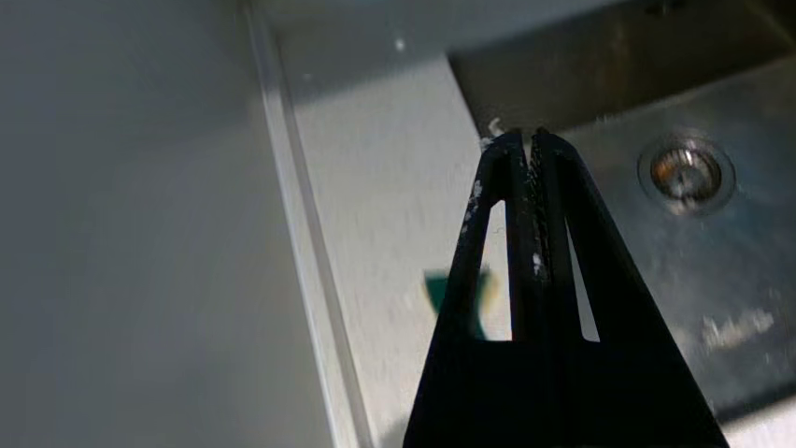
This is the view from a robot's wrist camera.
In this picture, how far from the camera is the sink drain near [684, 169]? Reply in plain English. From the lens, the sink drain near [684, 169] is about 28.4 in away.
Verify: width of the sink drain near [684, 169] > 7.7 in? no
